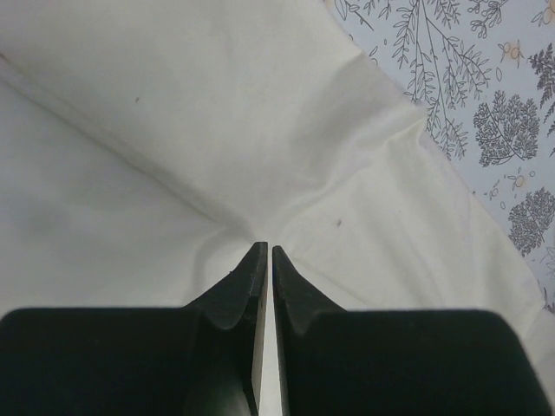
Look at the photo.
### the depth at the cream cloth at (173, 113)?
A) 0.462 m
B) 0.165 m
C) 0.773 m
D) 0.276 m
B

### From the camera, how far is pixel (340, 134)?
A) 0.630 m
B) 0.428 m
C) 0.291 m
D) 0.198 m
D

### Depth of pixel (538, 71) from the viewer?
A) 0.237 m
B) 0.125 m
A

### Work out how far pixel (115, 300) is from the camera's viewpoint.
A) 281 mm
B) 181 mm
B

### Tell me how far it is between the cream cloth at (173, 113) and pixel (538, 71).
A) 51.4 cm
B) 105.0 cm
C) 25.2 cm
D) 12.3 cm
C

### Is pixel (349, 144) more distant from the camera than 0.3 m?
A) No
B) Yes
A

